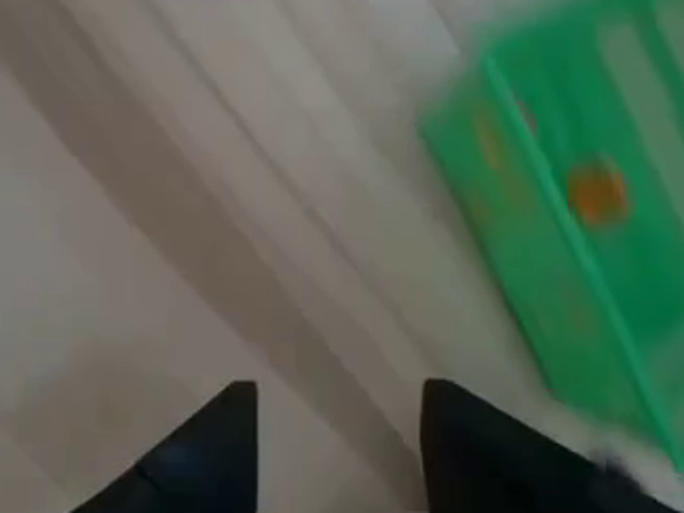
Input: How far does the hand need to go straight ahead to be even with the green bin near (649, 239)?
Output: 16.7 centimeters
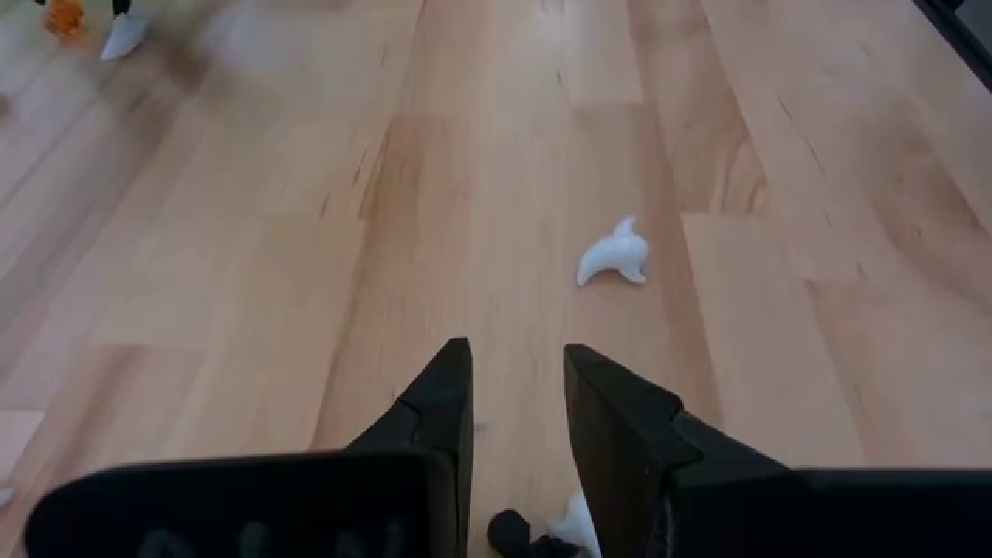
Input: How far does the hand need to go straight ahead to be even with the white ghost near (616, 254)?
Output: 9.7 centimeters
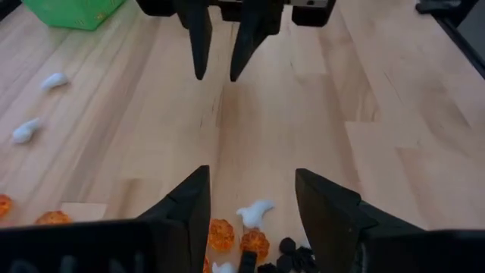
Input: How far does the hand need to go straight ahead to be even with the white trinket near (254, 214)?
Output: 7.2 centimeters
